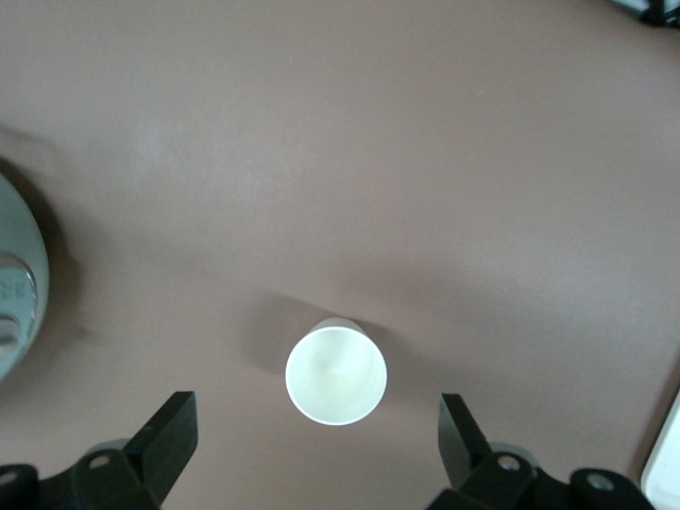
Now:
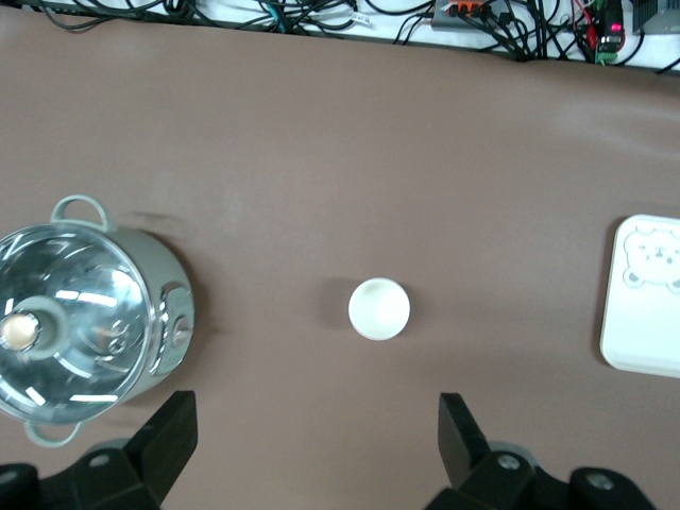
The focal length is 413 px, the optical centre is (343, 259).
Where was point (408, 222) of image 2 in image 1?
[412, 236]
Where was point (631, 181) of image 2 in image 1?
out of view
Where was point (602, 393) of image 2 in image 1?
out of view
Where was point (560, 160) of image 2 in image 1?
[661, 195]
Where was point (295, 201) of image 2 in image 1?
[246, 162]
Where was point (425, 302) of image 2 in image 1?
[409, 360]
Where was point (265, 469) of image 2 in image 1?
out of view
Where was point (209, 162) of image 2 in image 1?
[121, 66]
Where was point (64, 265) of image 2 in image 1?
out of view
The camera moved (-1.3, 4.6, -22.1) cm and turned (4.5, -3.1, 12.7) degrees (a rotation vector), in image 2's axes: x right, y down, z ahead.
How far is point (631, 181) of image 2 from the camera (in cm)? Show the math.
Same point in image 1: out of view, so can't triangulate
Estimated depth ~ 59.2 cm
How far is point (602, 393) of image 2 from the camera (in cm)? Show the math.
Same point in image 1: out of view, so can't triangulate
Estimated depth ~ 59.2 cm
